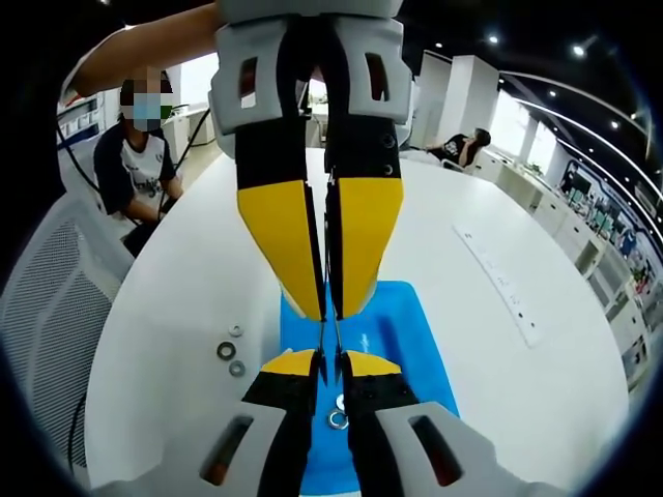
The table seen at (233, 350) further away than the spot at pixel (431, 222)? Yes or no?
no
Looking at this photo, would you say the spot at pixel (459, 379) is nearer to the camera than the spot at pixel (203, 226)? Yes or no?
yes
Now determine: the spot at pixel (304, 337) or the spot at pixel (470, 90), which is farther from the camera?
the spot at pixel (470, 90)
